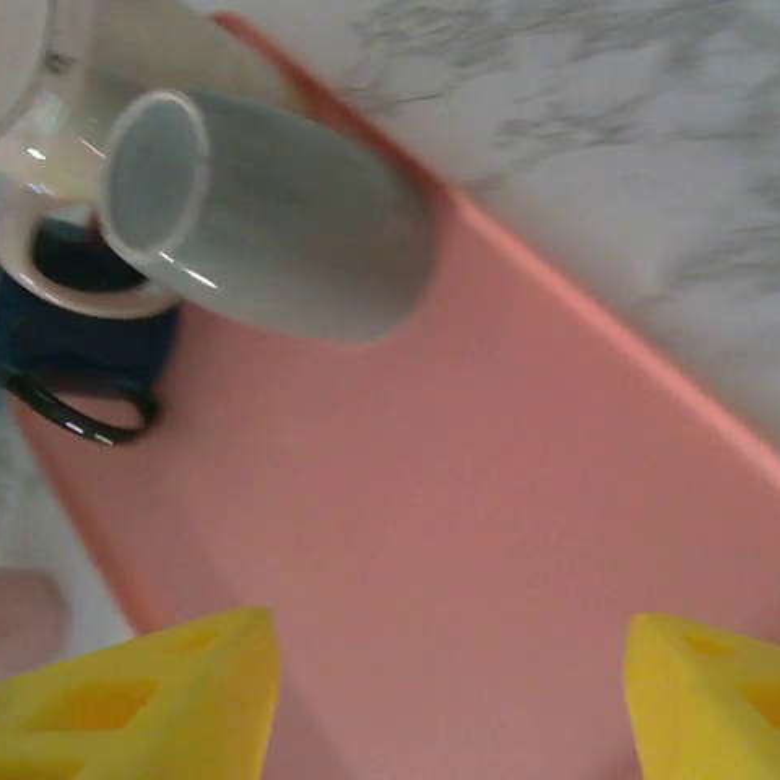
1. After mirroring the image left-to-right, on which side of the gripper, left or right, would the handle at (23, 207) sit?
right
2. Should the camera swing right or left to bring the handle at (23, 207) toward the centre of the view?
left
